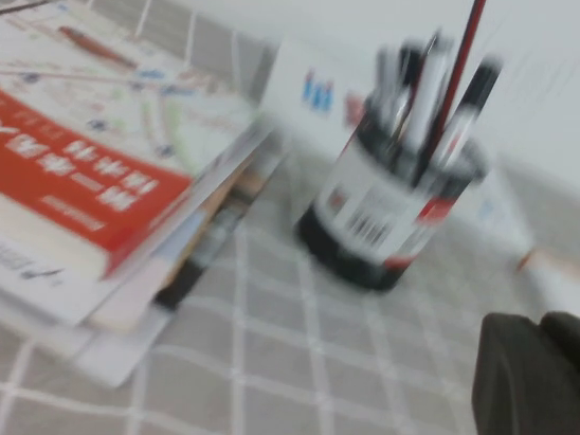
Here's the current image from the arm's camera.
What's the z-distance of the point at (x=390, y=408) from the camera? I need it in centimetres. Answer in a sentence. The estimated depth of the point at (x=390, y=408) from the camera is 33.9 cm.
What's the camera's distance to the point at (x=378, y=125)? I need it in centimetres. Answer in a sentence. The estimated depth of the point at (x=378, y=125) from the camera is 38.4 cm.
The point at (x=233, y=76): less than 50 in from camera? yes
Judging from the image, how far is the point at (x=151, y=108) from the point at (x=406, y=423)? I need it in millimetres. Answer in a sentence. The direct distance between the point at (x=151, y=108) and the point at (x=406, y=423) works out to 240 mm.
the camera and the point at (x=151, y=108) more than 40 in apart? no
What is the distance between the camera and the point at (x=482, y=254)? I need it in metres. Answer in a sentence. The distance from the camera to the point at (x=482, y=254) is 0.551 m.
